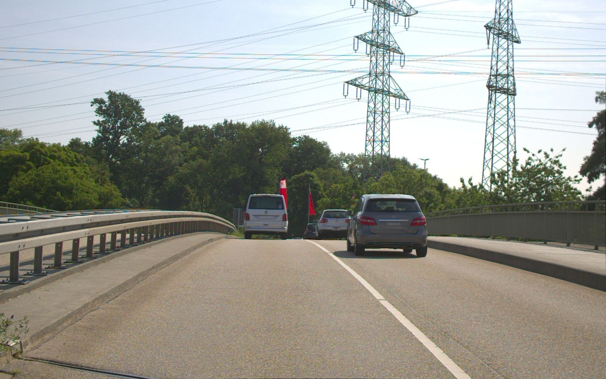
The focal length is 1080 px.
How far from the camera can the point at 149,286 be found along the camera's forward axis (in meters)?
15.4

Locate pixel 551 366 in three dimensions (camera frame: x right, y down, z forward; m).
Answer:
(2.10, 1.50, 9.07)

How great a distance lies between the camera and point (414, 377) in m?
8.40

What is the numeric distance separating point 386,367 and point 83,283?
633 cm

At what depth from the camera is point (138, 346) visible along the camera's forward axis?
958 centimetres

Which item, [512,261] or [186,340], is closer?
[186,340]

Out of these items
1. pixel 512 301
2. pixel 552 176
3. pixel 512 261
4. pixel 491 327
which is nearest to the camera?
pixel 491 327

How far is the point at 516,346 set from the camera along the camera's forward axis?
10.2 metres

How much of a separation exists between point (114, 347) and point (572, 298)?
7.71 meters

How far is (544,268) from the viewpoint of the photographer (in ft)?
67.9

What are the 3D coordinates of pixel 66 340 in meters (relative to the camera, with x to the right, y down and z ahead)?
(-2.11, 1.38, 9.73)

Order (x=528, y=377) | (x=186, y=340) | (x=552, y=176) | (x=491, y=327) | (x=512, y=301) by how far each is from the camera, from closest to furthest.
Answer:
(x=528, y=377), (x=186, y=340), (x=491, y=327), (x=512, y=301), (x=552, y=176)

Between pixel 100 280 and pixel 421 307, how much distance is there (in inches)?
171

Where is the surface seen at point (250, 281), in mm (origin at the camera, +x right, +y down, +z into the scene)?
(-784, 1474, 16716)

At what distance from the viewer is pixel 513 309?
13.4m

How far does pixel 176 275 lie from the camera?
57.4ft

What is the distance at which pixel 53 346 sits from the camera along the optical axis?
30.8ft

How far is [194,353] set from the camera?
9226 mm

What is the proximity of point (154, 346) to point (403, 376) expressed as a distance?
8.06 feet

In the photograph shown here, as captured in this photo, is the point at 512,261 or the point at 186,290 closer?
the point at 186,290

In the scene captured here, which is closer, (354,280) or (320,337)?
(320,337)

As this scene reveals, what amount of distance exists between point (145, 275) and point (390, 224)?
10.1 metres

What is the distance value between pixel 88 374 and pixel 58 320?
7.39ft
